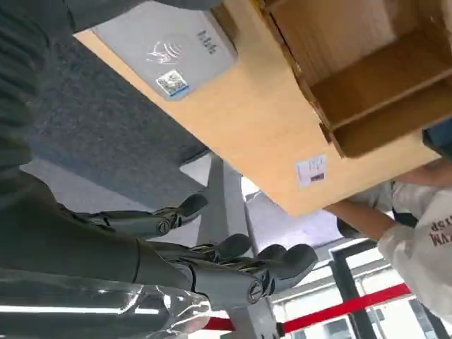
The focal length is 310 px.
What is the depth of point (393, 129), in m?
0.241
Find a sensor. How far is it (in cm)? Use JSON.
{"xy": [164, 46], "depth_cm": 25.6}
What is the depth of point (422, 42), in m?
0.233
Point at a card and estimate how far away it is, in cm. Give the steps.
Location: (311, 170)
Endpoints: (296, 175), (325, 167)
Size in pixels = √((325 − 296)² + (175 − 167)²) = 30 px
Actual size ≈ 5.4 cm
Depth = focal length × actual size ÷ size in pixels = 310 × 5.4 ÷ 30 = 55.8 cm
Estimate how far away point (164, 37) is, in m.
0.249
